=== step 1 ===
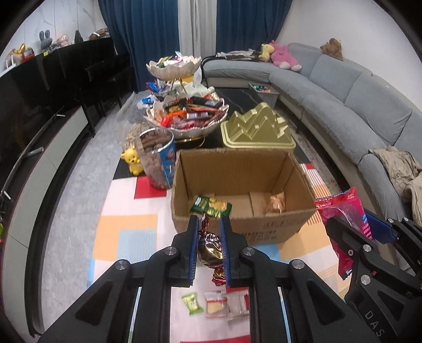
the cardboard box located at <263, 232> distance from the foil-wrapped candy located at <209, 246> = 0.172 m
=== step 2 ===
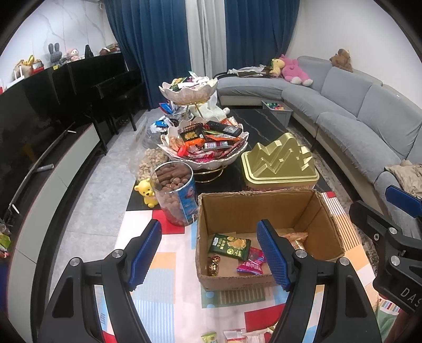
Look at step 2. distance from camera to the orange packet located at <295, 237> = 0.295 m
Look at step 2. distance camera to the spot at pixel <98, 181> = 1.165 m
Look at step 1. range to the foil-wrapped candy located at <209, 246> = 0.115 m
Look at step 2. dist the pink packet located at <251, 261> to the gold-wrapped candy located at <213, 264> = 0.078 m
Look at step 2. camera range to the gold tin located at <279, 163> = 0.347 m
